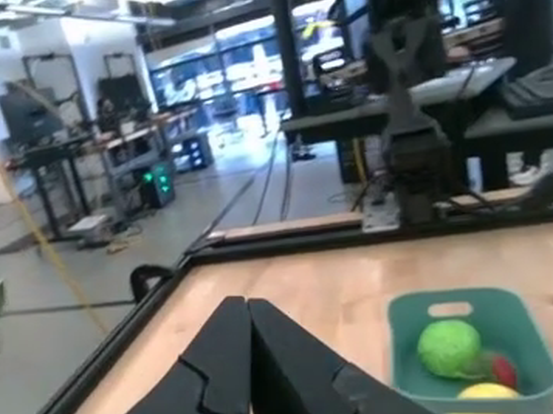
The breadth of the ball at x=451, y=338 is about 1.9 inches.
